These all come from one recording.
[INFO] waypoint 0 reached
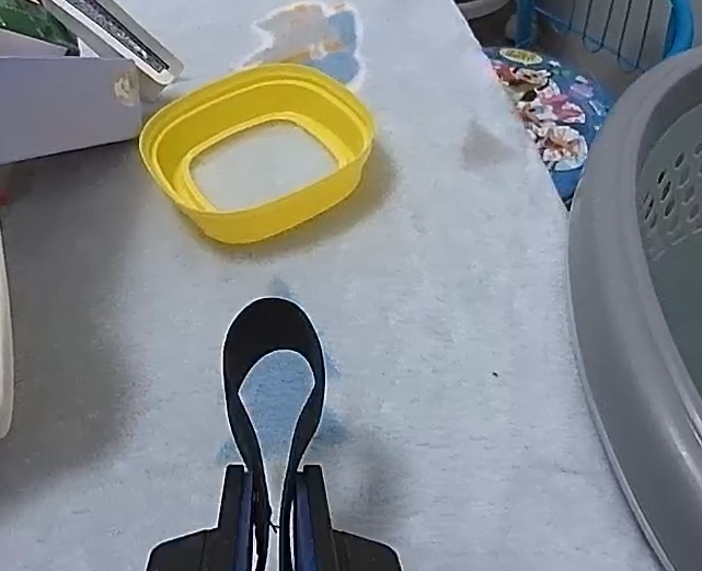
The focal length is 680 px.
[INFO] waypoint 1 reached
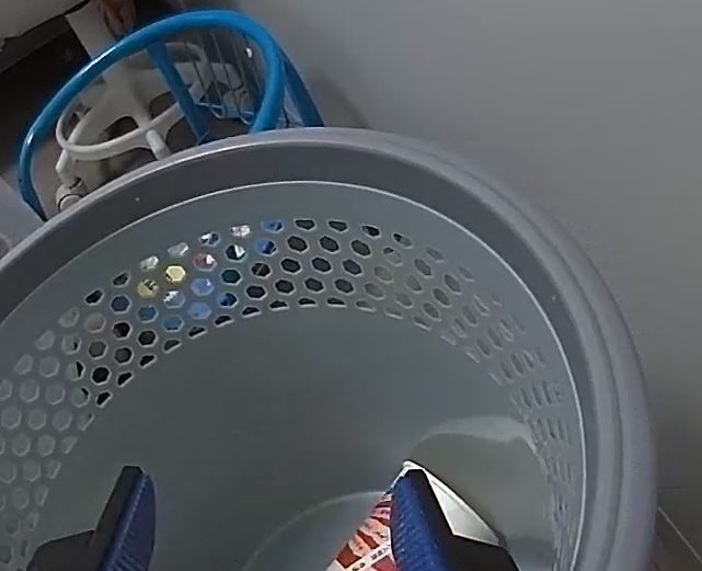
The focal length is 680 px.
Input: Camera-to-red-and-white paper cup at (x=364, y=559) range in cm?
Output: 33.5
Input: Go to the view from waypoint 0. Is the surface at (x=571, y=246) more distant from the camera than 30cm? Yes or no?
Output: No
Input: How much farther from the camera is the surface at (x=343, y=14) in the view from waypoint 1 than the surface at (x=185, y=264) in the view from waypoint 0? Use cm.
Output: 34.7
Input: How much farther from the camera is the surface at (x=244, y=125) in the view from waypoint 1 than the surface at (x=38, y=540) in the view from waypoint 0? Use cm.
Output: 66.4
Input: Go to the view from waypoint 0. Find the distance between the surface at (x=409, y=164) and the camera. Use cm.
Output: 22.1
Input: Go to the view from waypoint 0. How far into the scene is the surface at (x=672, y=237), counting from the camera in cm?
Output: 26.0
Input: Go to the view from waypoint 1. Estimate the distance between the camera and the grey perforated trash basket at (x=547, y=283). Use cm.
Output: 17.5
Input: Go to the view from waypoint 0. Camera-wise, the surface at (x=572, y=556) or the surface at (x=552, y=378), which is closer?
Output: surface at (x=572, y=556)
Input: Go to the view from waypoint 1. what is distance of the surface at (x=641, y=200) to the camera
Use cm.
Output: 32.2
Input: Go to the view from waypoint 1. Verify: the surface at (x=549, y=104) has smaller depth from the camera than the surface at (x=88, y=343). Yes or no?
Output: No
